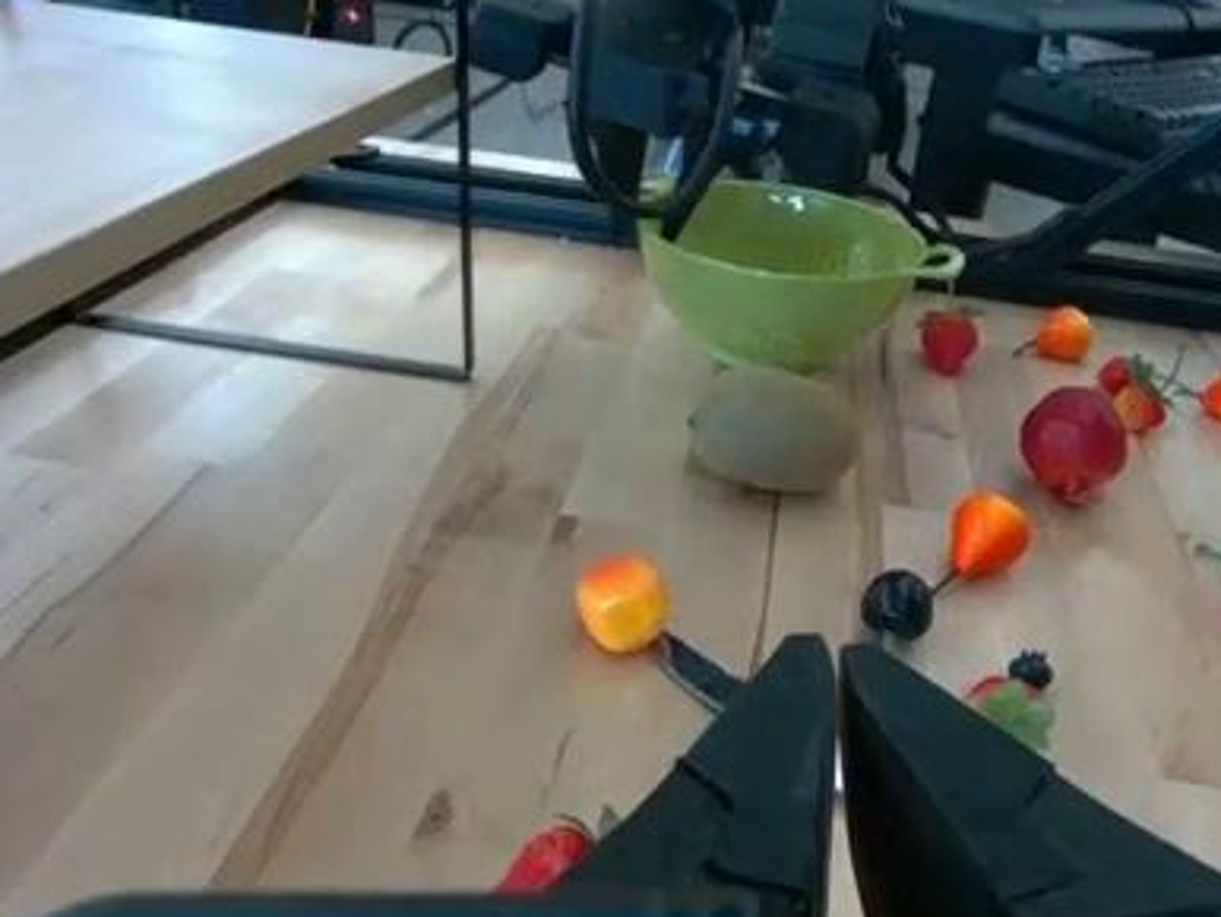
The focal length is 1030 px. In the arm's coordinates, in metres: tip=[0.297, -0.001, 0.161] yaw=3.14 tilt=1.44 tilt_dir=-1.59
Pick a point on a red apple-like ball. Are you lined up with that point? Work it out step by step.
Red apple-like ball: pixel (1073, 434)
Where the gripper would land, going straight down: below the image
Gap right in the image ≈ 0.149 m
Gap up in the image ≈ 0.326 m
Image right, in the arm's axes = (cos(yaw), sin(yaw)) = (cos(3.14), sin(3.14)) = (-1.000, 0.002)
Image up, in the arm's axes = (-sin(yaw), cos(yaw)) = (-0.002, -1.000)
Move = gap right · image right + gap up · image up = 0.149 · (-1.000, 0.002) + 0.326 · (-0.002, -1.000) = (-0.150, -0.326) m
Goal = tip + move = (0.297, -0.001) + (-0.150, -0.326) = (0.147, -0.327) m
Distance to move = √((-0.150)² + (-0.326)²) = 0.359 m
Lined up (within 0.02 m)? 0.359 ≥ 0.02, so no
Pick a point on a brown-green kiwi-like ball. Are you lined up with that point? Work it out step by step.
Brown-green kiwi-like ball: pixel (773, 418)
Where the gripper would land, going straight down: below the image
Gap right in the image ≈ 0.016 m
Gap up in the image ≈ 0.304 m
Image right, in the arm's axes = (cos(yaw), sin(yaw)) = (cos(3.14), sin(3.14)) = (-1.000, 0.002)
Image up, in the arm's axes = (-sin(yaw), cos(yaw)) = (-0.002, -1.000)
Move = gap right · image right + gap up · image up = 0.016 · (-1.000, 0.002) + 0.304 · (-0.002, -1.000) = (-0.017, -0.304) m
Goal = tip + move = (0.297, -0.001) + (-0.017, -0.304) = (0.280, -0.305) m
Distance to move = √((-0.017)² + (-0.304)²) = 0.304 m
Lined up (within 0.02 m)? 0.304 ≥ 0.02, so no
